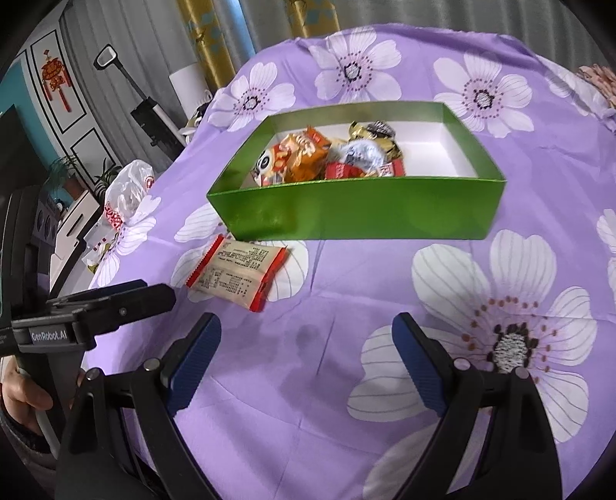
closest to lens, the green box located at (358,215) or the spot at (340,92): the green box located at (358,215)
depth gap the spot at (180,217) vs the spot at (146,264): 4.8 centimetres
the spot at (325,107) camera distance: 29.5 centimetres
the spot at (190,171) depth (from camera): 40.9 centimetres
